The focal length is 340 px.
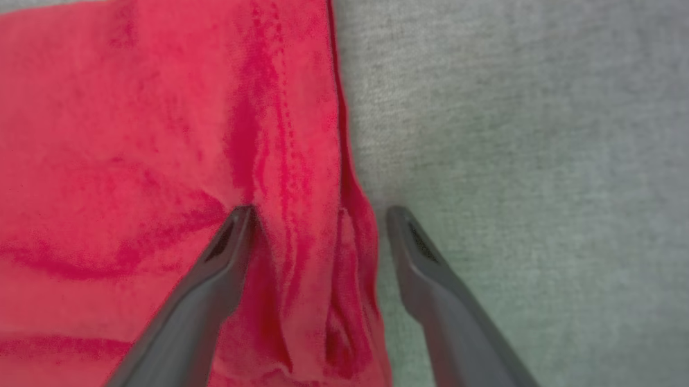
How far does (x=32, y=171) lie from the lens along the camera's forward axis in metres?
0.10

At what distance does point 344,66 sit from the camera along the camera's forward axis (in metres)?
0.09

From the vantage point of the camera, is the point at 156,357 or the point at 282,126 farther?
the point at 282,126

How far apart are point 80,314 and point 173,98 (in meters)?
0.08

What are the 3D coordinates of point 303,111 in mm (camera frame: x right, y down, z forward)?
(-11, -22, 89)

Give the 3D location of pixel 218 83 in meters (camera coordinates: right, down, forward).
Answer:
(-0.034, -0.030, 0.089)

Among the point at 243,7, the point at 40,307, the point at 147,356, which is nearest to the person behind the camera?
the point at 147,356

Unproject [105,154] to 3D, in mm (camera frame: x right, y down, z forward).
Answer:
(-74, -12, 98)

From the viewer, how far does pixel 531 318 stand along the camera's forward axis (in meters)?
0.10

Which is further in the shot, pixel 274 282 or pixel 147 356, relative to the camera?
pixel 274 282

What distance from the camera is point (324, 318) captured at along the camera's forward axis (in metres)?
0.10

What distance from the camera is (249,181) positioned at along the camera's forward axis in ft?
0.32

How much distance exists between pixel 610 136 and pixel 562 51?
2.5cm

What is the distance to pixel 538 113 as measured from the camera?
92 millimetres

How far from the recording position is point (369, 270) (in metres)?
0.10

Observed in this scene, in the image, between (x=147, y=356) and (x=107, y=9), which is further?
(x=107, y=9)

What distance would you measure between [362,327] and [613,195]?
0.250ft

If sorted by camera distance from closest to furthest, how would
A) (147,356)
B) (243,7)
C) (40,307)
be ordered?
(147,356), (243,7), (40,307)

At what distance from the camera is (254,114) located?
92 mm

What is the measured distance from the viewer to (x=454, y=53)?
92 mm

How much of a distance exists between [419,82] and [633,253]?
0.241 feet

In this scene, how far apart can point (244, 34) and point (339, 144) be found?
0.04 metres

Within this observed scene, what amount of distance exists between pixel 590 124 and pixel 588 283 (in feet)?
0.14
